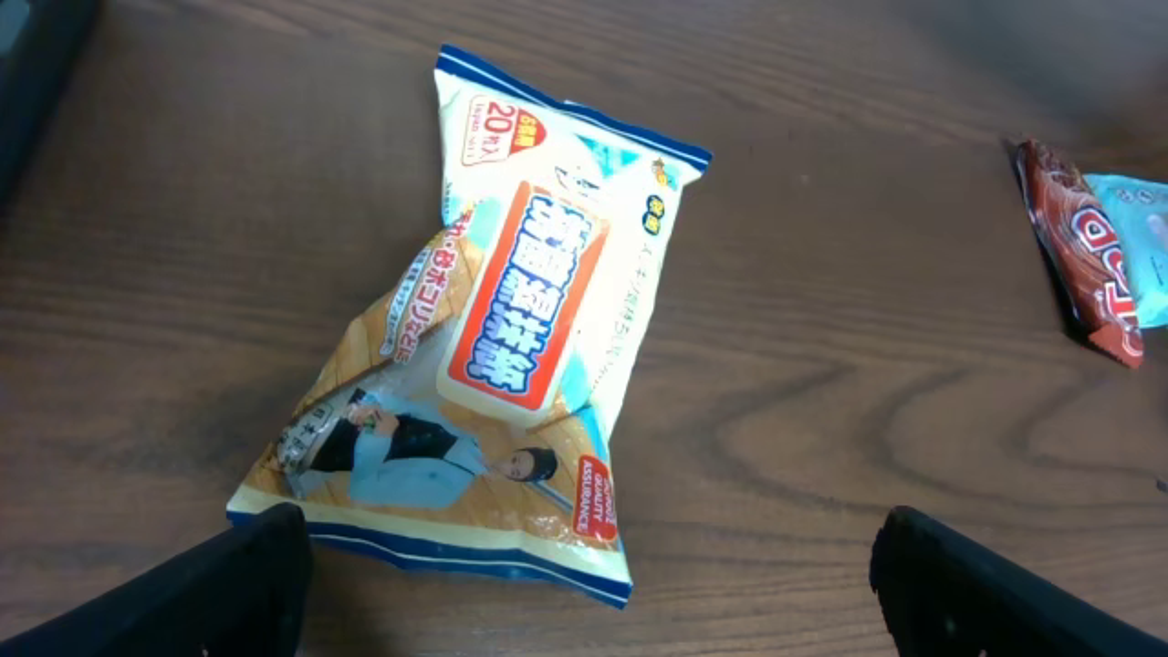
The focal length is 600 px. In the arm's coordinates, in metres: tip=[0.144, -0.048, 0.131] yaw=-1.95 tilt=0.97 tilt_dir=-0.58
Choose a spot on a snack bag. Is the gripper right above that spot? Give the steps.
Snack bag: at (435, 458)
Spot straight below the gripper: (473, 592)
Error right in the picture ≈ -0.021 m
Error up in the picture ≈ 0.040 m
Picture right, in the arm's axes = (cos(yaw), sin(yaw)) = (cos(-1.95), sin(-1.95)) = (-0.370, -0.929)
Picture up, in the arm's axes = (-sin(yaw), cos(yaw)) = (0.929, -0.370)
Move = error right × picture right + error up × picture up = -0.021 × (-0.370, -0.929) + 0.040 × (0.929, -0.370) = (0.045, 0.005) m
Goal = tip + move = (0.144, -0.048) + (0.045, 0.005) = (0.189, -0.043) m
Distance to move = √(0.045² + 0.005²) = 0.045 m
Lined up (within 0.02 m)? 0.045 ≥ 0.02, so no
